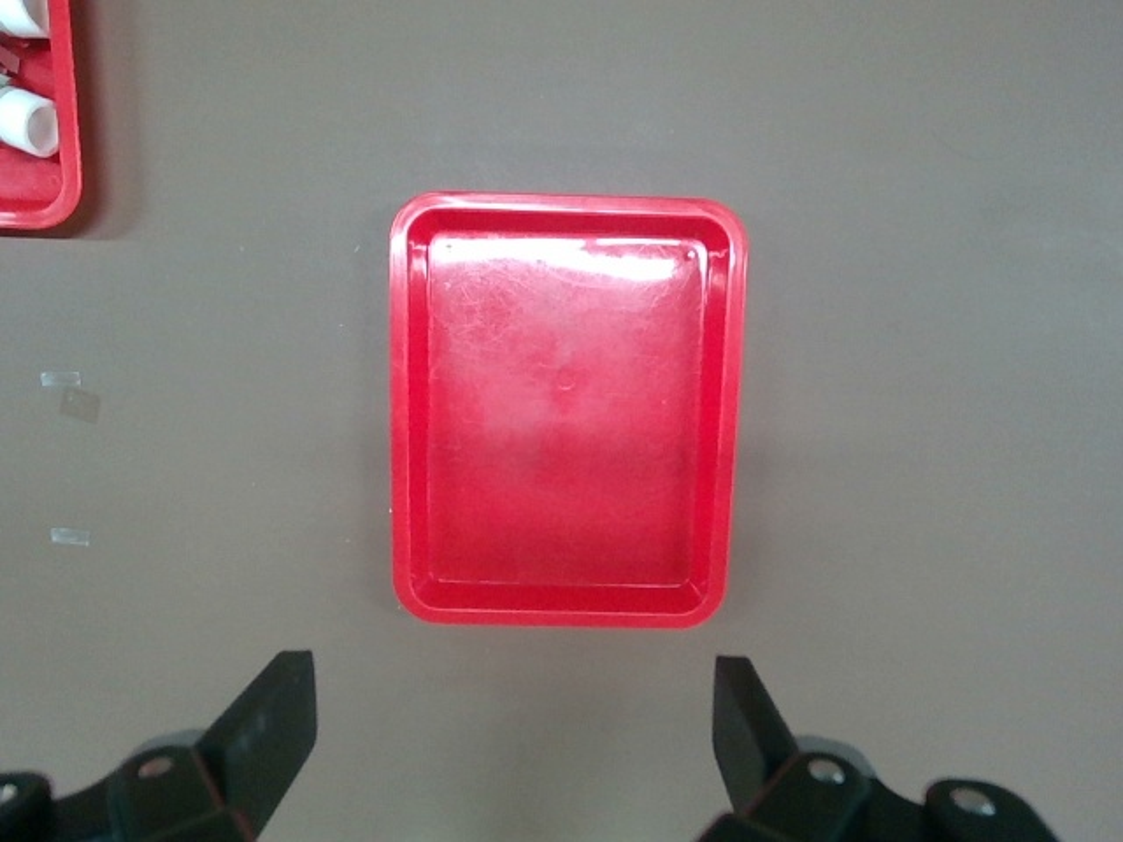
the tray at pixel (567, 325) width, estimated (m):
0.26
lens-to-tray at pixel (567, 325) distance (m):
0.54
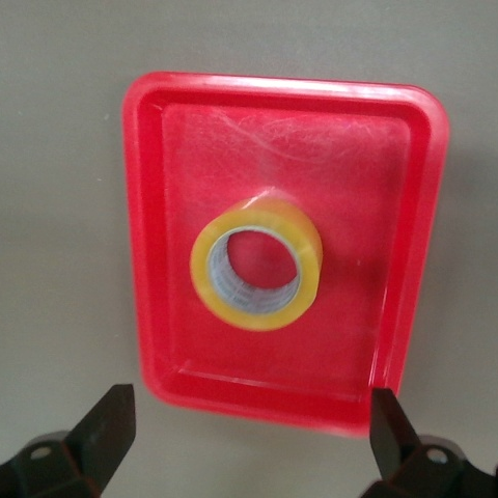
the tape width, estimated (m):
0.12
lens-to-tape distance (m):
0.37
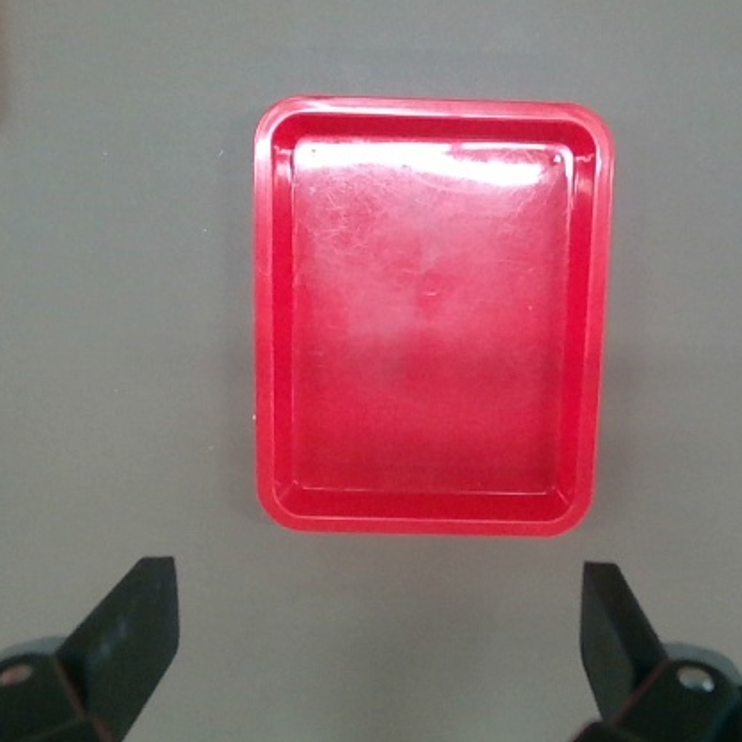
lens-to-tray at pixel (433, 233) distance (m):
0.54
